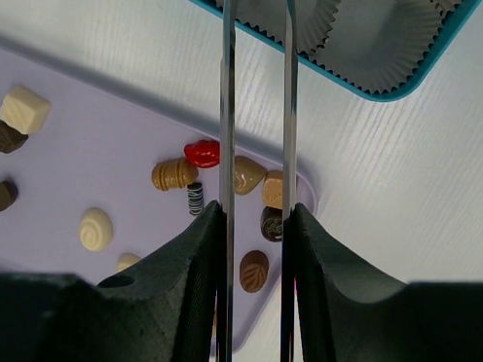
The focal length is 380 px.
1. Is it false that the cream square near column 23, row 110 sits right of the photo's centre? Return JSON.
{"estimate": "yes"}
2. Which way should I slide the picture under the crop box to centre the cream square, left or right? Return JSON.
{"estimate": "right"}
